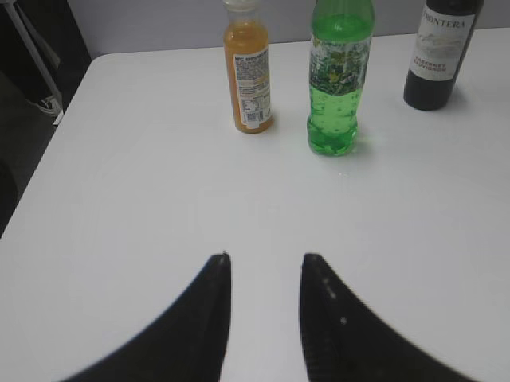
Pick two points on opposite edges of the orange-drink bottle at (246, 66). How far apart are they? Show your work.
True span ≈ 4.9 cm
Edges: (226, 67), (268, 65)
Span in pixels = √((268 − 226)² + (67 − 65)²) = 42 px
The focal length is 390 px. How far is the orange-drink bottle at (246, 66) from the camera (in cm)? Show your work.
Distance = focal length × true span ÷ span in pixels = 390 × 4.9 ÷ 42 = 45.5 cm
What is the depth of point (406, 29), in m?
0.65
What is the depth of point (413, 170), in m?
0.45
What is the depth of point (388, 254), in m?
0.38
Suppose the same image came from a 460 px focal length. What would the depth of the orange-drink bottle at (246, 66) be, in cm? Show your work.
Distance = focal length × true span ÷ span in pixels = 460 × 4.9 ÷ 42 = 53.7 cm
